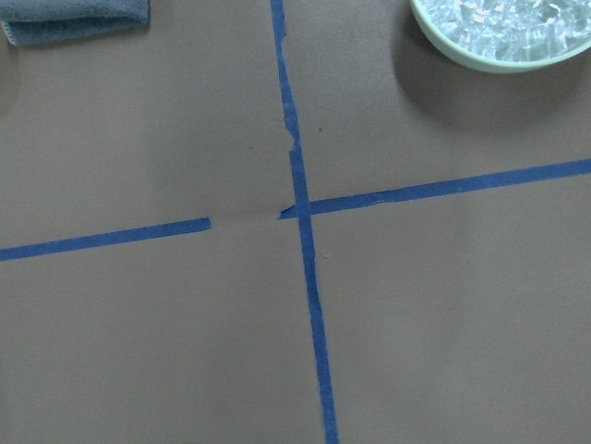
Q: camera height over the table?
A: 12.5 inches.
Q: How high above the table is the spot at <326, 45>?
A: 0.0 inches.
